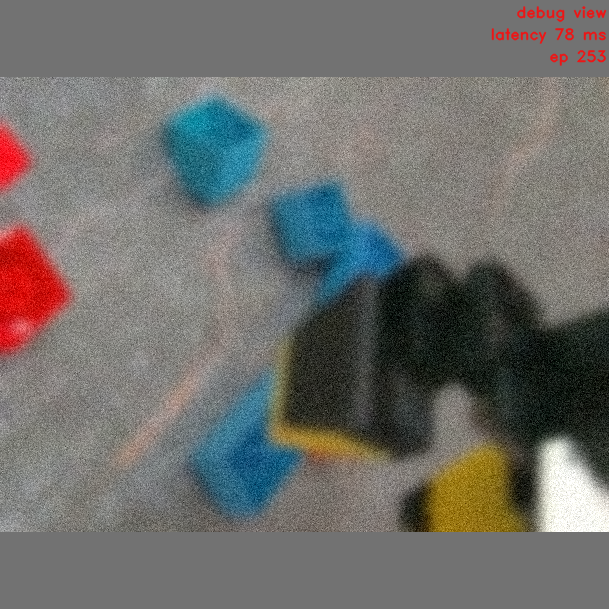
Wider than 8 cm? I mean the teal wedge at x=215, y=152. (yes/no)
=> No.
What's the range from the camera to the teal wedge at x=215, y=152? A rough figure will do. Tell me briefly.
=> I'd say 38 cm.
